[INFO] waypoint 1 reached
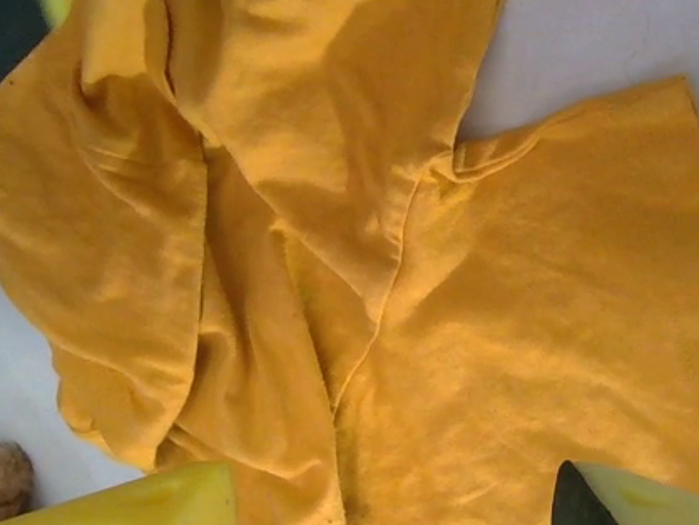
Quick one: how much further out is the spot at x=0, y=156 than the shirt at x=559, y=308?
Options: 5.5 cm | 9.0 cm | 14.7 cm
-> 9.0 cm
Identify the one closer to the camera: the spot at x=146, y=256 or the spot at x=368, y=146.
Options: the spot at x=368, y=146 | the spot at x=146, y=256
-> the spot at x=368, y=146
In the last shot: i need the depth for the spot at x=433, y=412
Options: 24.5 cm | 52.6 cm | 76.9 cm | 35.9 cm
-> 24.5 cm
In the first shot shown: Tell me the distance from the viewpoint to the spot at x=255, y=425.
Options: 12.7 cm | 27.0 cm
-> 27.0 cm
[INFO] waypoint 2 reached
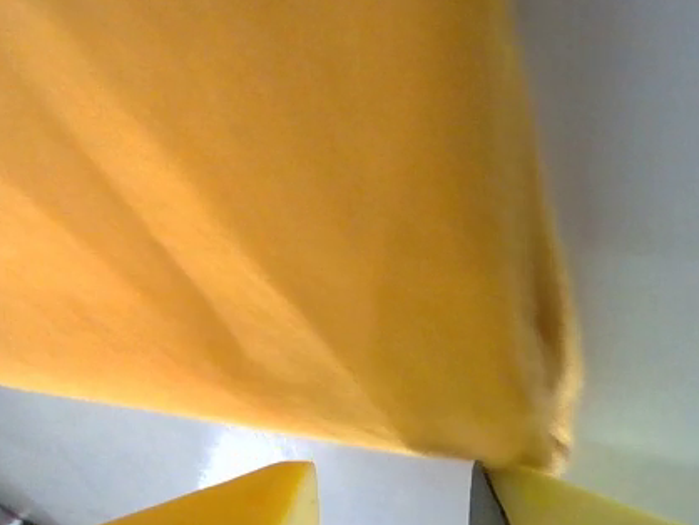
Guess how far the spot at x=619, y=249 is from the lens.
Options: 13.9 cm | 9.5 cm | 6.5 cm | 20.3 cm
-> 6.5 cm
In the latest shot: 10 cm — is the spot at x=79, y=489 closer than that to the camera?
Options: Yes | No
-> No
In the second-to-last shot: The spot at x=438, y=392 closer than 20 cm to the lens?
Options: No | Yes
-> No
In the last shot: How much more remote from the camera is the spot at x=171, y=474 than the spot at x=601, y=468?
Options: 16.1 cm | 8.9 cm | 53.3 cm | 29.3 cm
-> 8.9 cm
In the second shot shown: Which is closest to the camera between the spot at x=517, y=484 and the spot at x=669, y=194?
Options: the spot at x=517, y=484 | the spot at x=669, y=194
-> the spot at x=669, y=194
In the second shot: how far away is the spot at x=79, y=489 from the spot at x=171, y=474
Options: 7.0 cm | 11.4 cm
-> 7.0 cm
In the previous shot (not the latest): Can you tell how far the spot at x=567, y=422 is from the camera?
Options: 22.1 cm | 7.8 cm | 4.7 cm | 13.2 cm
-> 22.1 cm
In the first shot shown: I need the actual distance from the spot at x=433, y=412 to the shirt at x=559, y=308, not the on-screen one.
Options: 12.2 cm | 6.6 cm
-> 6.6 cm
